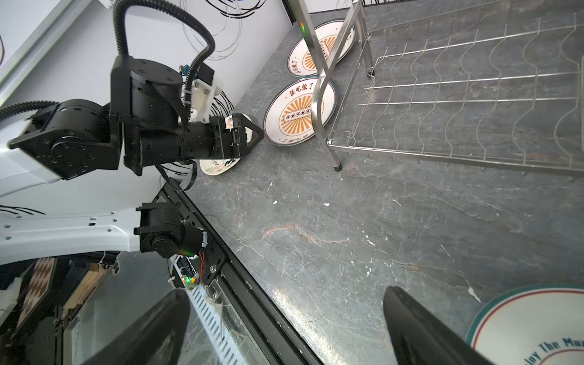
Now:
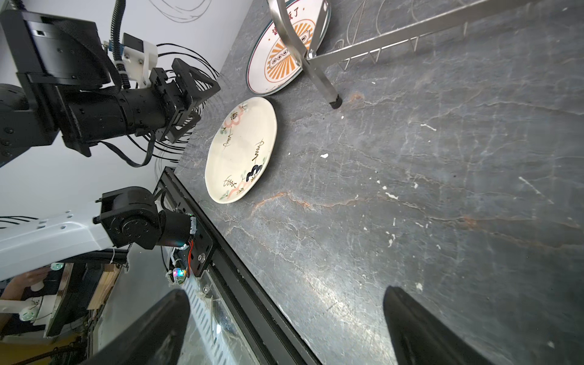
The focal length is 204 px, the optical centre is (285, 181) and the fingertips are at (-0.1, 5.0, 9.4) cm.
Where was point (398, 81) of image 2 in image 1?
[380, 165]
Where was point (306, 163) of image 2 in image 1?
[311, 207]
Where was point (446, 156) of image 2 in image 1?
[405, 223]
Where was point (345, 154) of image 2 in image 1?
[342, 207]
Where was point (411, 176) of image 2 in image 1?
[384, 232]
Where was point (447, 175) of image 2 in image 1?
[404, 236]
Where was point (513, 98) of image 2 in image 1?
[442, 197]
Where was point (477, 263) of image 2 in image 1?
[416, 292]
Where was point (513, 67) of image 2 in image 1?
[444, 179]
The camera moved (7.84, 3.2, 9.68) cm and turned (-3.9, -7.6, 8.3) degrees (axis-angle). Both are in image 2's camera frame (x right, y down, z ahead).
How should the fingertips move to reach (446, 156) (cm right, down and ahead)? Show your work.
In image 1: (405, 223)
Lens distortion: small, but non-square pixels can throw off triangulation
Depth ≈ 18.8 cm
Right of the camera = (x − centre x) × depth ÷ focal length = (446 − 285) × 18.8 ÷ 204 = 14.8 cm
Down from the camera = (y − centre y) × depth ÷ focal length = (156 − 181) × 18.8 ÷ 204 = -2.3 cm
Offset = (right, down, depth) − fingertips = (14.8, -2.3, 18.8) − (-0.1, 5.0, 9.4) = (14.9, -7.3, 9.4) cm
Between the fingers? no
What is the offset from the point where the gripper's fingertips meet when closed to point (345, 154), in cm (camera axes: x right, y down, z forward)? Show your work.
In image 1: (342, 207)
Lens distortion: small
Without the rotation = (342, 207) rotated by (3.9, 7.6, -8.3) degrees = (374, 183)
Shift in x = 374 − 345 = 29 px
Pixels from centre = 374 − 285 = 89 px
Depth = (focal length × move right − pixels from centre × move ahead) ÷ shift = (204 × 7.84 − 89 × 9.68) ÷ 29 = (1599.36 − 861.52) ÷ 29 = 737.84 ÷ 29 = 25.4 cm
Right of the camera ≈ 7.6 cm
Down from the camera ≈ -3.1 cm
Offset = (right, down, depth) − fingertips = (7.6, -3.1, 25.4) − (-0.1, 5.0, 9.4) = (7.7, -8.1, 16.0) cm
Between the fingers? no
